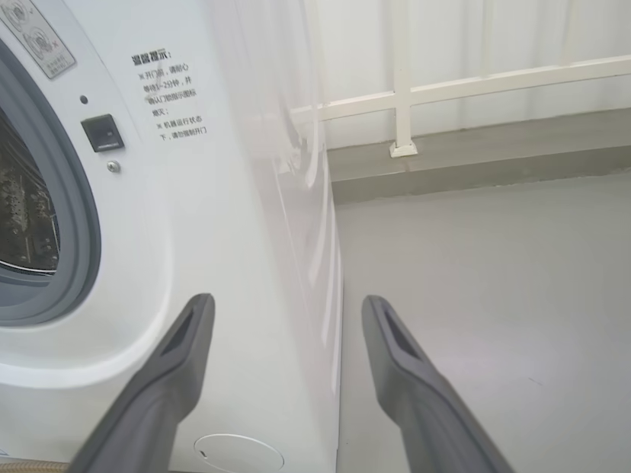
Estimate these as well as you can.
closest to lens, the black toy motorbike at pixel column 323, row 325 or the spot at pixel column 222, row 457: Not in this picture
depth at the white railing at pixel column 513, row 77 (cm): 106
